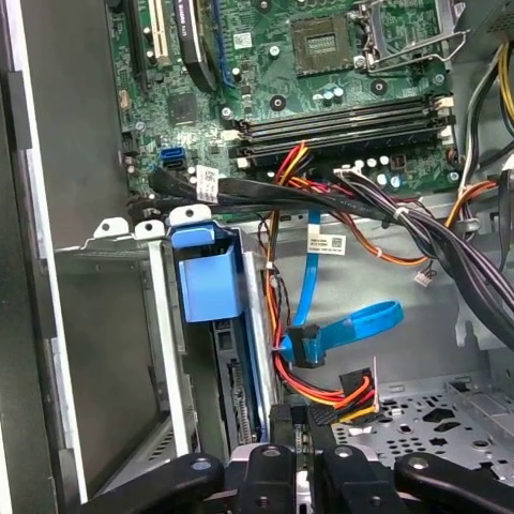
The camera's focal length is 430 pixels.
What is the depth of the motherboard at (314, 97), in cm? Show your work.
True size: about 24.1 cm
Endpoints: (118, 97), (449, 97)
Size in pixels = 449 - 118 = 331 px
Depth = focal length * true size / size in pixels = 430 * 24.1 / 331 = 31.3 cm
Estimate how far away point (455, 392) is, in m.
0.290
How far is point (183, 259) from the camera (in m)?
0.180
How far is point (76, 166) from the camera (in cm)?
23.0
